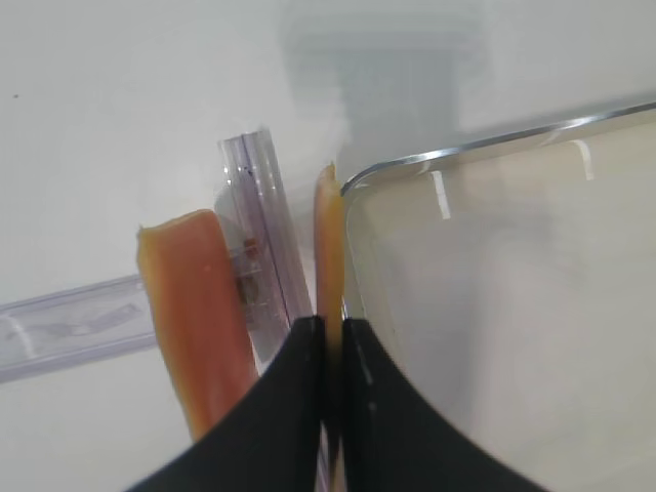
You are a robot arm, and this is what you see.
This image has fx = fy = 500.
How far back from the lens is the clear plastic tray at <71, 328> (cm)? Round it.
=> 23 centimeters
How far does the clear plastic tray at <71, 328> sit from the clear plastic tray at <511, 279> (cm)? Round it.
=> 20 centimeters
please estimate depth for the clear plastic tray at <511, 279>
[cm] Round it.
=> 24 centimeters
